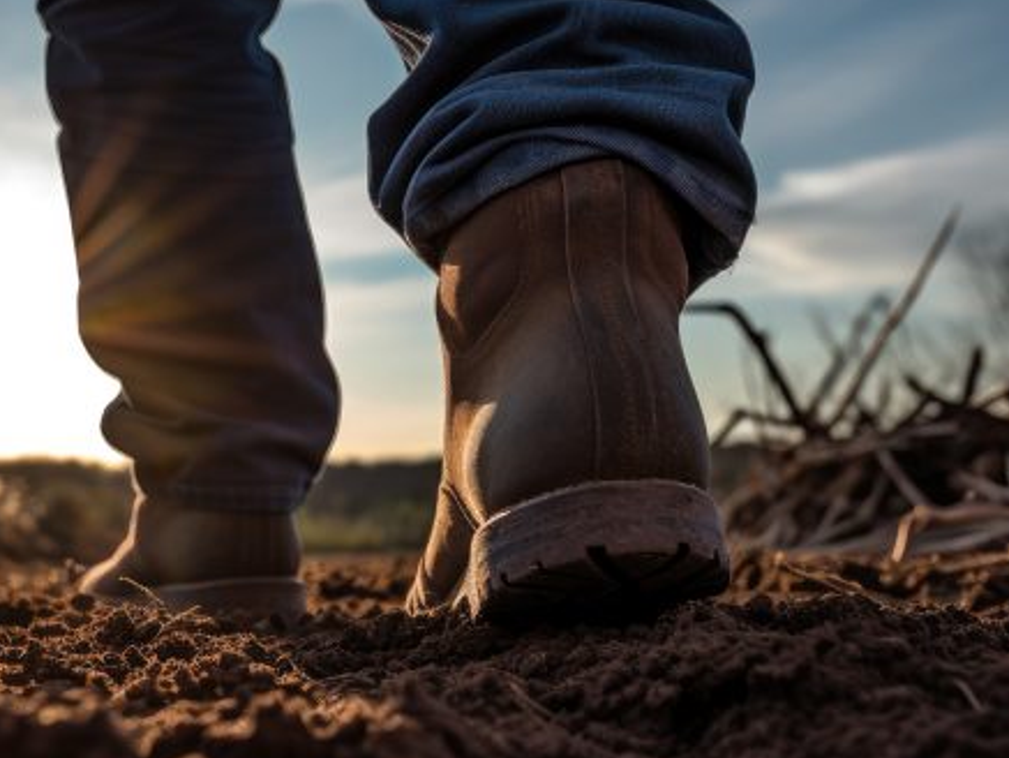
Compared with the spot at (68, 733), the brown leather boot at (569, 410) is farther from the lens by 17.8cm.
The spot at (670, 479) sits 55.8cm from the camera.
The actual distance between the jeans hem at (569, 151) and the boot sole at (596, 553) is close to 13.4cm.
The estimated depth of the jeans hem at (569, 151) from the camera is 55.8cm.
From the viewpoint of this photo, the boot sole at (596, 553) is 53.2cm away.
